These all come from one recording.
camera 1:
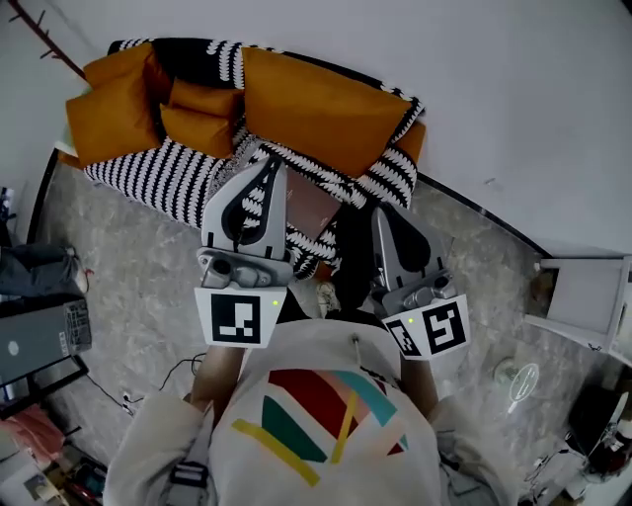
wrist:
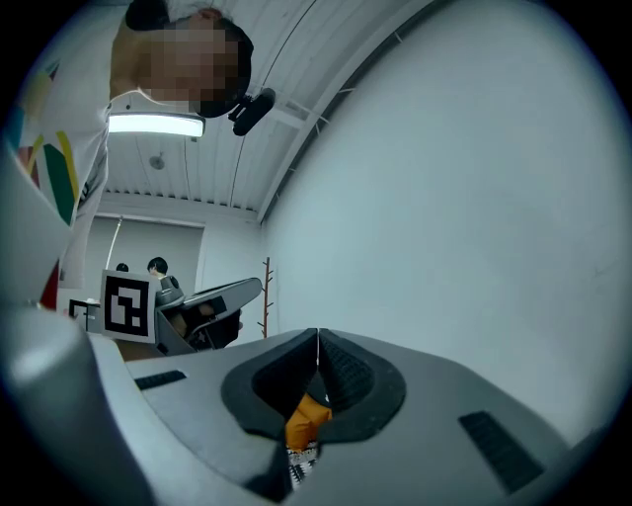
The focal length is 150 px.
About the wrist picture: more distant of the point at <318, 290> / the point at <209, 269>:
The point at <209, 269>
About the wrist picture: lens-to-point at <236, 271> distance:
2.19m
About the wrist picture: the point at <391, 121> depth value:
0.61m
